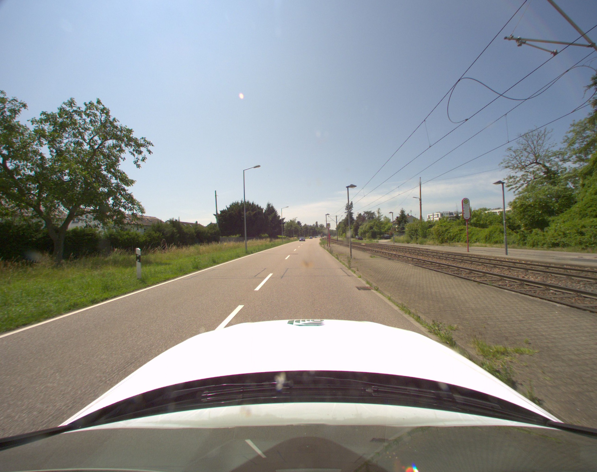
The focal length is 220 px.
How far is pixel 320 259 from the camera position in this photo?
1500 cm

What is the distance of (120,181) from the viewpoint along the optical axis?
16.0 m

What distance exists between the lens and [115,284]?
22.4 feet

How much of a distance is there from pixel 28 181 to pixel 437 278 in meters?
18.9

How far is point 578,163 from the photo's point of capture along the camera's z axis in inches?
988

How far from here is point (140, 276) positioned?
25.8 ft

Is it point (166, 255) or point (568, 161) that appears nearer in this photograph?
point (166, 255)

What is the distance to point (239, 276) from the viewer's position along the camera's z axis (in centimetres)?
885

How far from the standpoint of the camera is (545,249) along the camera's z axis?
1704 cm

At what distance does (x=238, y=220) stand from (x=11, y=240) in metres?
44.5

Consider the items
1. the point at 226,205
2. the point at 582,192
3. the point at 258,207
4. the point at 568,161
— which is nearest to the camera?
the point at 582,192

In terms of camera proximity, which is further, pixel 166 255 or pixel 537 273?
pixel 166 255

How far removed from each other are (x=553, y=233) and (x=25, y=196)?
114 ft

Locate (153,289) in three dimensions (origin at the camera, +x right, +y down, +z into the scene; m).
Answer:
(-4.67, 1.69, 6.99)

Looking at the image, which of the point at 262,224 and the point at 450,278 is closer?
the point at 450,278

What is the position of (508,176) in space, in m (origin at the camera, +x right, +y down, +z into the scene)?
(28.81, -8.03, 31.26)

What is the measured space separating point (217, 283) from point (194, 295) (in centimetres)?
146

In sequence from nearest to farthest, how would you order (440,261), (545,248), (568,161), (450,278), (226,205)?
(450,278), (440,261), (545,248), (568,161), (226,205)

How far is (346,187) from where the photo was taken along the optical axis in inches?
555

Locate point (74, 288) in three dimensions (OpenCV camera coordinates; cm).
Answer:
(-646, 152, 632)

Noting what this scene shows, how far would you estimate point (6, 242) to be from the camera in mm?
12822

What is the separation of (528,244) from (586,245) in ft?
13.5

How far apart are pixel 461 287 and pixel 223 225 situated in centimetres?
5571
